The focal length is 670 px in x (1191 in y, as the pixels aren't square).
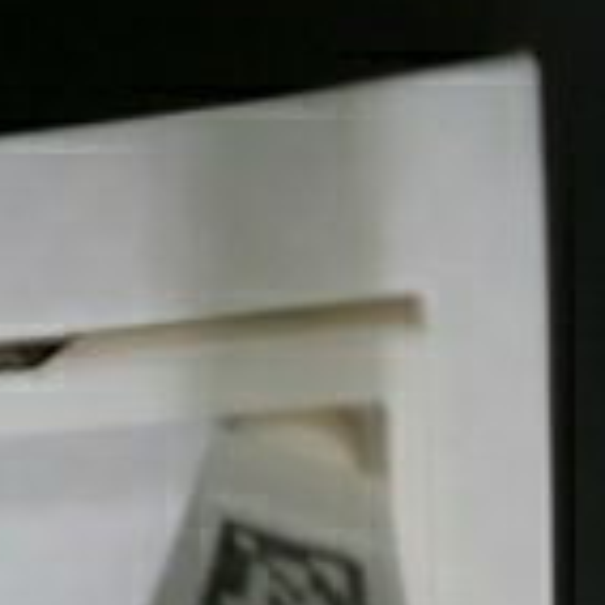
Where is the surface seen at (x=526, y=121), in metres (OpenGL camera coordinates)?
(0.037, 0.017, -0.113)

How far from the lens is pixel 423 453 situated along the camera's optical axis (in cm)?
11.7

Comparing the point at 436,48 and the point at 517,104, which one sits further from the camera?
the point at 436,48

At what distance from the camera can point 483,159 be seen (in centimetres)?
11.4

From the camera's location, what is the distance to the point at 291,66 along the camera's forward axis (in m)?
0.139

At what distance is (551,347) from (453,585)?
41 mm

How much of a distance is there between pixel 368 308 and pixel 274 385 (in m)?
0.018

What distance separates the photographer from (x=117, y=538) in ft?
0.476

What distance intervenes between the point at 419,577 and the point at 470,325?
0.026m

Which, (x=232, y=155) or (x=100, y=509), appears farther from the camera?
(x=100, y=509)

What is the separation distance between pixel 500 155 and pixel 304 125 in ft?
0.107

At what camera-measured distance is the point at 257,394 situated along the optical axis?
0.117 m

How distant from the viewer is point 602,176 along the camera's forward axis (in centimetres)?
13.9

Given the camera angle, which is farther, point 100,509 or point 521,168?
point 100,509

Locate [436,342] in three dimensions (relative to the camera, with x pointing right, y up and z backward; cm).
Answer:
(2.3, -0.4, -11.6)

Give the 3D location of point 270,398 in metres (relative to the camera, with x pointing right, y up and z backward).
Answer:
(-0.006, -0.009, -0.117)

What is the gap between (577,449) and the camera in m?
0.142

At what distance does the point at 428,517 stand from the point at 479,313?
2.2 centimetres

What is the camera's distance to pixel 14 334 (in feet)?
0.387

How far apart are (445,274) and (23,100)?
9.0 centimetres

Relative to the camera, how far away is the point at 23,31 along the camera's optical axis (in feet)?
0.461
